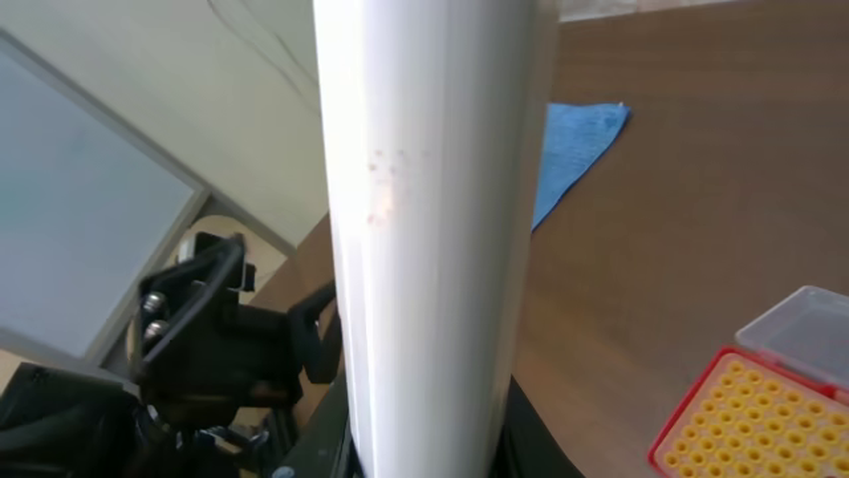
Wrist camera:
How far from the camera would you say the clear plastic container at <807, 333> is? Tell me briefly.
Close to 27.8cm.
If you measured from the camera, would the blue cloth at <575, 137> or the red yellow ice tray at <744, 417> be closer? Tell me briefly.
Closer: the red yellow ice tray
